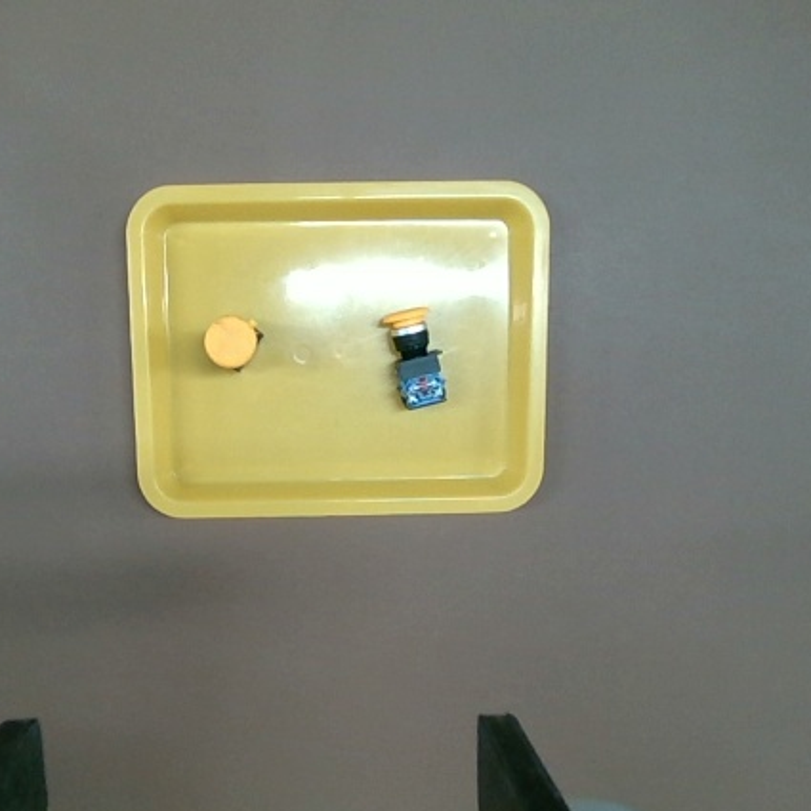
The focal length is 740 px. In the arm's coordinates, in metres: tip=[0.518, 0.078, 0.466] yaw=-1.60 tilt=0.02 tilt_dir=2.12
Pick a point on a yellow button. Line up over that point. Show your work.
Yellow button: pixel (231, 342)
Spot straight below the gripper: (303, 459)
Error right in the image ≈ -0.051 m
Error up in the image ≈ 0.097 m
Image right, in the arm's axes = (cos(yaw), sin(yaw)) = (cos(-1.60), sin(-1.60)) = (-0.029, -1.000)
Image up, in the arm's axes = (-sin(yaw), cos(yaw)) = (1.000, -0.029)
Move = error right * image right + error up * image up = -0.051 * (-0.029, -1.000) + 0.097 * (1.000, -0.029) = (0.098, 0.048) m
Goal = tip + move = (0.518, 0.078) + (0.098, 0.048) = (0.616, 0.126) m
Length of the move = sqrt(0.098^2 + 0.048^2) = 0.109 m
Lined up before the move (within 0.02 m)? 0.109 >= 0.02, so no
